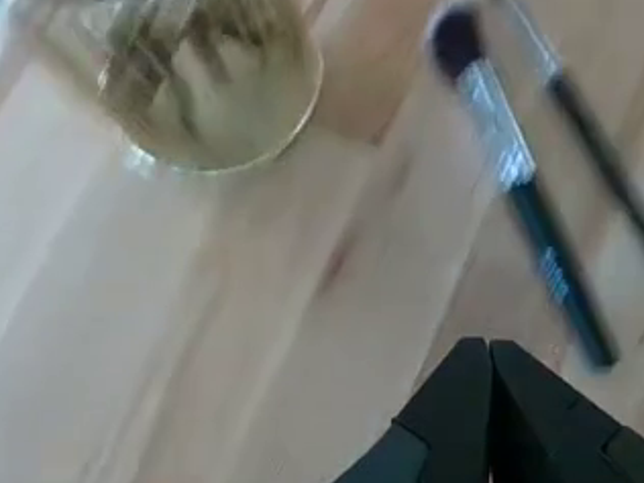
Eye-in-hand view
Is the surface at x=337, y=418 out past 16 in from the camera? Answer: No
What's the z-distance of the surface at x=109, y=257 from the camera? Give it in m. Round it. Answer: 0.24 m from the camera.
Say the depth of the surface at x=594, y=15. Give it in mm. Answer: 244 mm.
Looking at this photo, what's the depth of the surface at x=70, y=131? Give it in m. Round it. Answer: Somewhere near 0.26 m.
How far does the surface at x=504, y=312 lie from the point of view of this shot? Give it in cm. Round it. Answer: Roughly 22 cm from the viewpoint.
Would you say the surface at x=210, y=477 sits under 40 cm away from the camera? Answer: Yes
